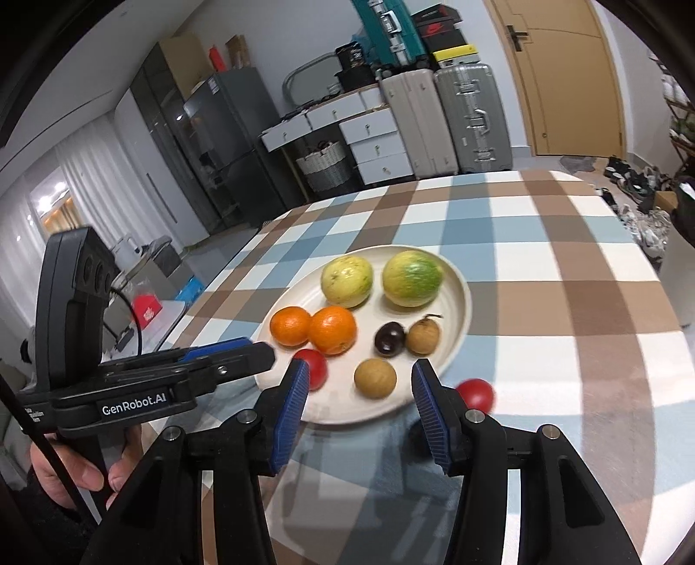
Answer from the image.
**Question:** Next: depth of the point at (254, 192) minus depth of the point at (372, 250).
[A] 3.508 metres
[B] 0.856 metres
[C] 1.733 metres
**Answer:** [C]

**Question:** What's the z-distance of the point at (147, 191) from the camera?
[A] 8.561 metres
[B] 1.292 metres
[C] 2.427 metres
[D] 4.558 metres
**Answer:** [C]

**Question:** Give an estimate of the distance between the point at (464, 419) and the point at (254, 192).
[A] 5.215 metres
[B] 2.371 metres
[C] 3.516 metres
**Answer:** [B]

